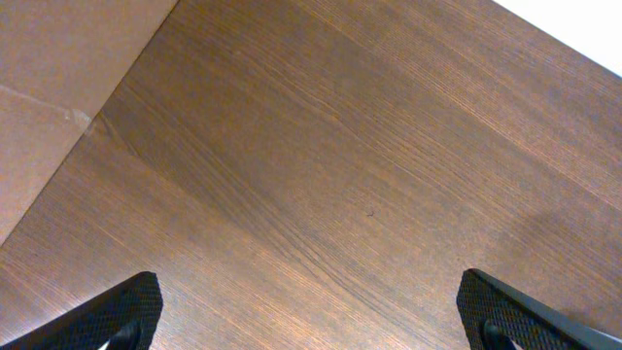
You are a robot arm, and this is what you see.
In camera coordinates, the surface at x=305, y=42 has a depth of 40.7 centimeters.
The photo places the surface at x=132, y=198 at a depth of 39.2 centimeters.
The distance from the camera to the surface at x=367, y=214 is 38.6 centimeters.
